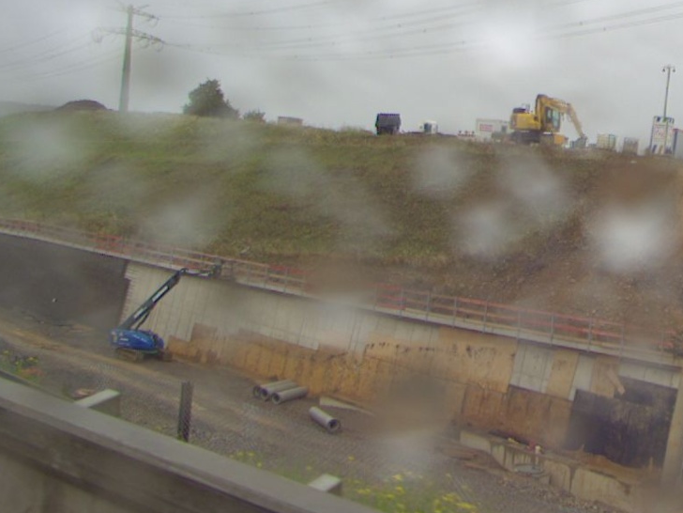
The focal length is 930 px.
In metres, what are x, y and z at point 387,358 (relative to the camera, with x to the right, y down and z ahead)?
(2.50, 5.16, 49.34)

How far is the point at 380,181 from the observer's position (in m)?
68.5

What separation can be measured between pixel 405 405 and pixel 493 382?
576 cm

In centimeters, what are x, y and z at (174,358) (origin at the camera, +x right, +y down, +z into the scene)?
(-997, 601, 6072)

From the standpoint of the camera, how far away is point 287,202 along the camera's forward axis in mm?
71587

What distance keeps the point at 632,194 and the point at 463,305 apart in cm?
1264

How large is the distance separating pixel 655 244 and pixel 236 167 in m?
44.5

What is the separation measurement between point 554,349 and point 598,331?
279cm

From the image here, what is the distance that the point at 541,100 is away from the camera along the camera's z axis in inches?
2773

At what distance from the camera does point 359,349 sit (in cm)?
5093

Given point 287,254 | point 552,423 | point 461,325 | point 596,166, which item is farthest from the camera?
point 287,254

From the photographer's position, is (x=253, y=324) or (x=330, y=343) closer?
(x=330, y=343)

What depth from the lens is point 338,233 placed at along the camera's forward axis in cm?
6331

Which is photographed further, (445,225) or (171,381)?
(445,225)

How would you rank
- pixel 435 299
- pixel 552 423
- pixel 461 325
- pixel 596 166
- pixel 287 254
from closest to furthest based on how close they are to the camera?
pixel 552 423
pixel 461 325
pixel 435 299
pixel 596 166
pixel 287 254

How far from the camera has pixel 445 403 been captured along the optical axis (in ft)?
150

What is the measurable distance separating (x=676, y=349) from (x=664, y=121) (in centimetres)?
2920

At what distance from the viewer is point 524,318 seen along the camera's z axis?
4247cm

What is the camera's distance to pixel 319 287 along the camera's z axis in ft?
191

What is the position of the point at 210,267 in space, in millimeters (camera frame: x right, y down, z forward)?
(-8670, 672, 67428)

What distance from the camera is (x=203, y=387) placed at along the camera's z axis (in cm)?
5178

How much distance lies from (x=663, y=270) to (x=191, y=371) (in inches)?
1111
